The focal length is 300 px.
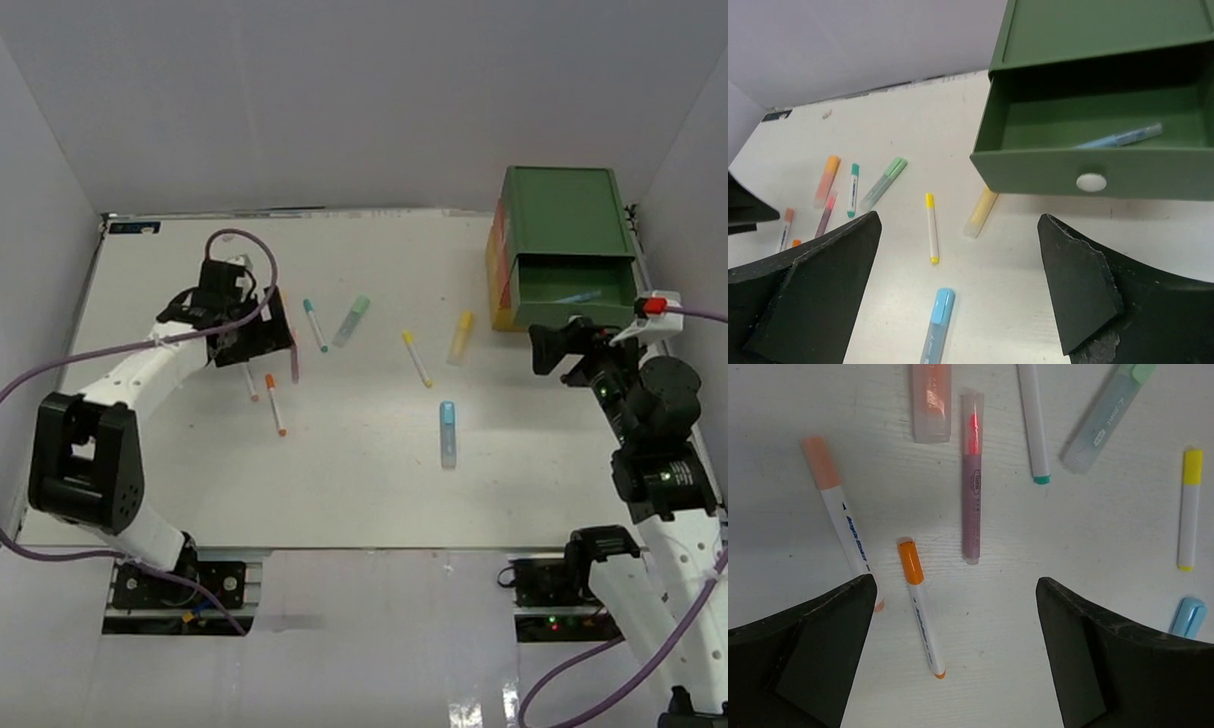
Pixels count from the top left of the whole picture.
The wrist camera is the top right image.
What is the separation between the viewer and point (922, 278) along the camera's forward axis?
1.403ft

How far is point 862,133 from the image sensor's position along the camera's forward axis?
665 millimetres

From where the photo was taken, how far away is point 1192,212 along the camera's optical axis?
36.0 cm

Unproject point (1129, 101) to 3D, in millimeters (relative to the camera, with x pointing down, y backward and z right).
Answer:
(-84, -290, 156)

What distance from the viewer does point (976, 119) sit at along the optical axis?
1.869ft

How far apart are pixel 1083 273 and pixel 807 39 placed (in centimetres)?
81.5

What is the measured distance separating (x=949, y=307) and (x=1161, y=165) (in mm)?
297

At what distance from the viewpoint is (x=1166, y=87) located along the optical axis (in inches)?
11.17

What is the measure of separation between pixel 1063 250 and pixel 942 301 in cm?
30.7

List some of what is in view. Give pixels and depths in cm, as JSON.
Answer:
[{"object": "thin blue pen", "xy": [1122, 137], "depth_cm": 26.2}, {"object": "blue highlighter", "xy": [936, 318], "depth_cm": 37.4}]

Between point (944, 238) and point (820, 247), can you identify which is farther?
point (944, 238)

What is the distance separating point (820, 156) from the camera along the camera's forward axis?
670 mm

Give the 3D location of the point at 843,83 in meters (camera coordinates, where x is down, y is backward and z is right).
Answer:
(-0.274, -0.787, -0.342)

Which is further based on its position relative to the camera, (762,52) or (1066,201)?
(762,52)

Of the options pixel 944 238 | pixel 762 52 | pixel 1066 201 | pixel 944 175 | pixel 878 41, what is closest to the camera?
pixel 1066 201

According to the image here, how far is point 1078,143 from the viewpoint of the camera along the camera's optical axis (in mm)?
283

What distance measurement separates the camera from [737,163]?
2.538 ft

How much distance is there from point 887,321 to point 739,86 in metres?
0.85
